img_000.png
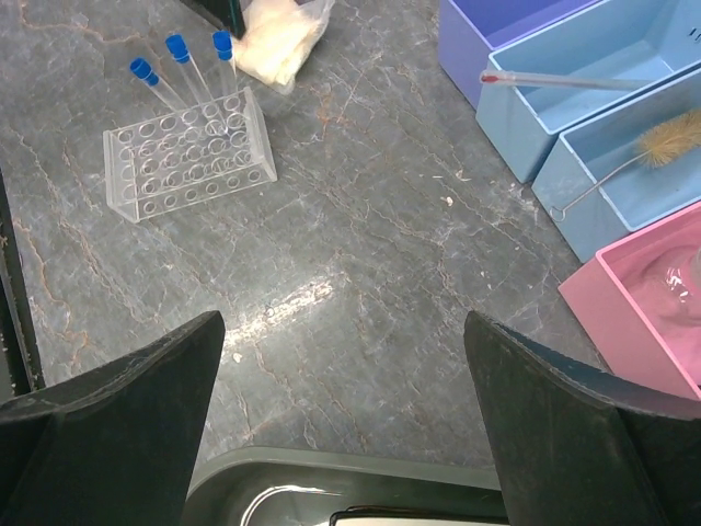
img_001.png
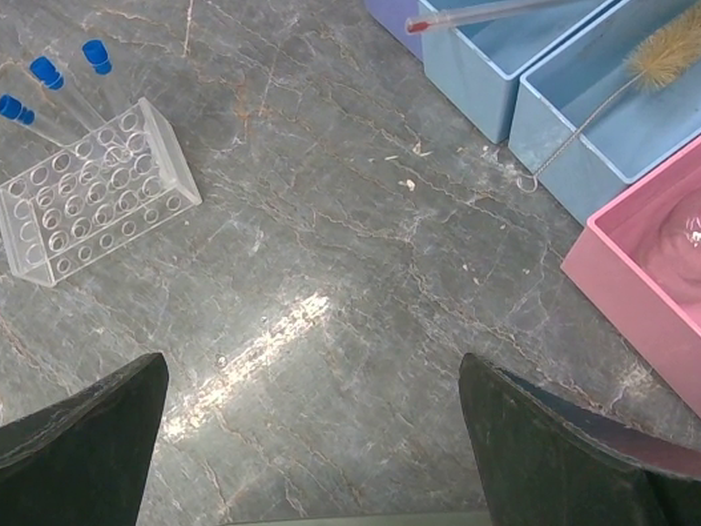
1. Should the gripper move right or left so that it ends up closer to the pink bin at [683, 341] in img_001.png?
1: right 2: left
1
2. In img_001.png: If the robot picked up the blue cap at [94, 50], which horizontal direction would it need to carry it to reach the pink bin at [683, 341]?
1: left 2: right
2
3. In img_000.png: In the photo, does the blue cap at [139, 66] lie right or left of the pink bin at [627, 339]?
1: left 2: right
1
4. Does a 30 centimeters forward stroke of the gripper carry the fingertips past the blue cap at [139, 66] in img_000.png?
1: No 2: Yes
2
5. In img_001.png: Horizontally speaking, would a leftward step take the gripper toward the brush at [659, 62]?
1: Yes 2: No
2
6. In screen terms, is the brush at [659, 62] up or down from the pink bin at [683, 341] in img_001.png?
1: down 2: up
2
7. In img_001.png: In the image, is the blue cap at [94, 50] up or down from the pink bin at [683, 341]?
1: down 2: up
2
